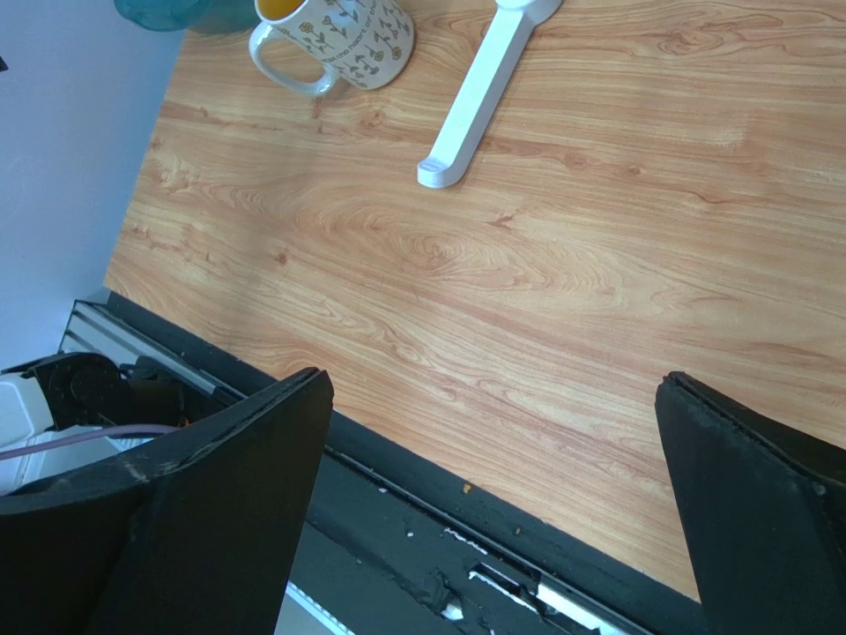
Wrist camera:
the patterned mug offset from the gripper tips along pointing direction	417mm
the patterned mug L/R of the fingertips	left
